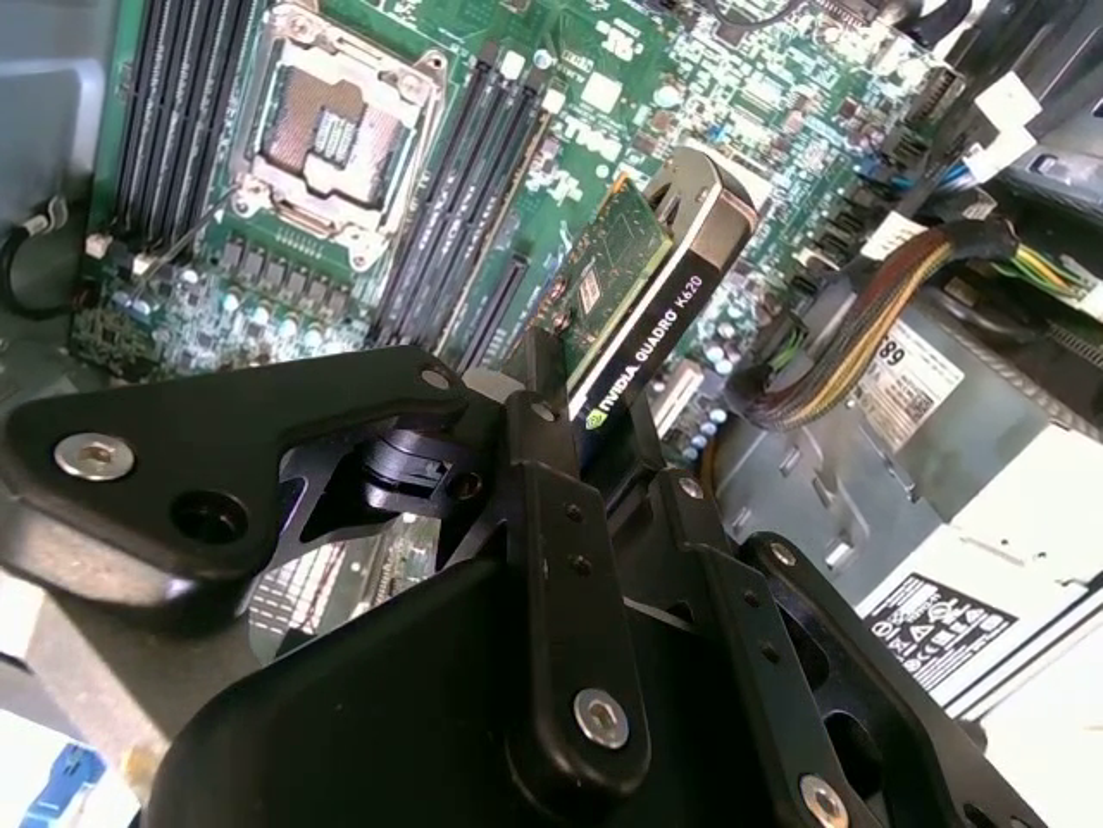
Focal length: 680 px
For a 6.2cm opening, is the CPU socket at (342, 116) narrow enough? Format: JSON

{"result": false}

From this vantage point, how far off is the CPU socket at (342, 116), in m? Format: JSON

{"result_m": 0.287}

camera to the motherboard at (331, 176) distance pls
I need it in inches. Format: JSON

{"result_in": 11.8}

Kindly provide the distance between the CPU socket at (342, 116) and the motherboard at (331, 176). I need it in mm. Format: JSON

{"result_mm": 26}

